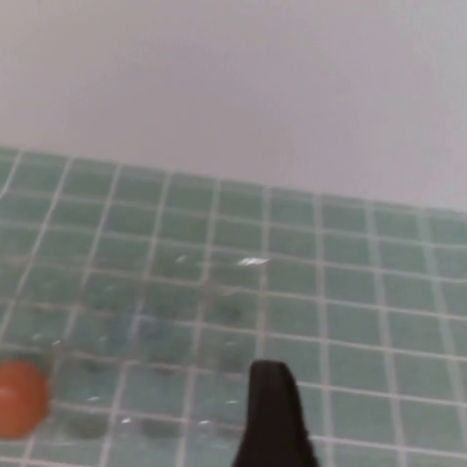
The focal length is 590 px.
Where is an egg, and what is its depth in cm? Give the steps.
Location: (10, 397)
Edge pixels: (11, 361), (11, 438)
Size in pixels = 438 - 361 = 77 px
True size ≈ 4.5 cm
Distance = focal length * true size / size in pixels = 590 * 4.5 / 77 = 34.5 cm
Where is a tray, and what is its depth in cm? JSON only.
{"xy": [154, 322], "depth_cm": 43.3}
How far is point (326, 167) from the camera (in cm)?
53.3
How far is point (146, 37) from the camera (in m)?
0.466
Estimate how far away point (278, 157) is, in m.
0.532
